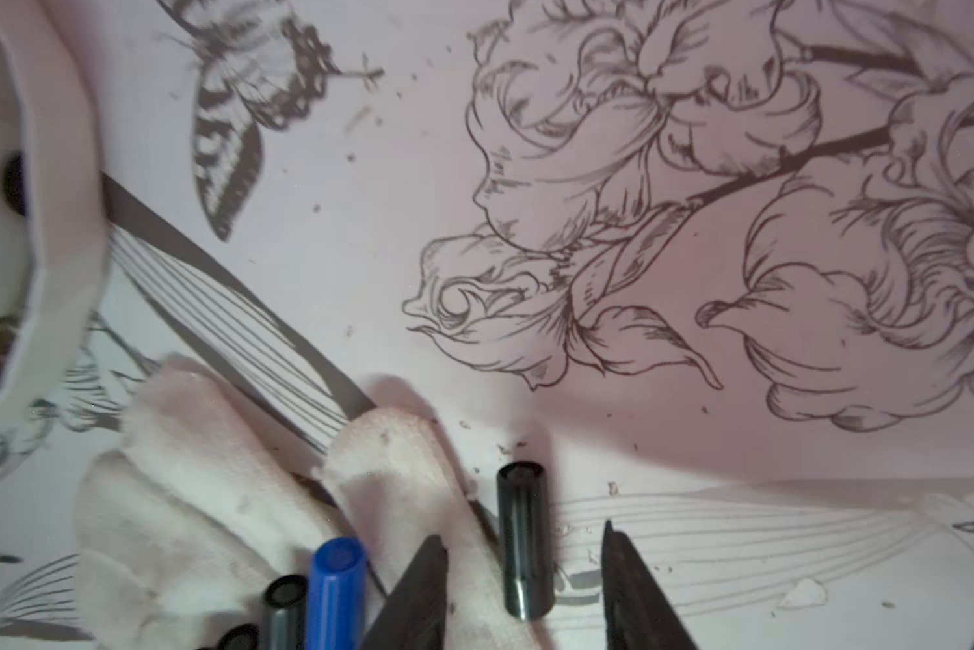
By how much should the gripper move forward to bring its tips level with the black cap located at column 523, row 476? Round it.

~2 centimeters

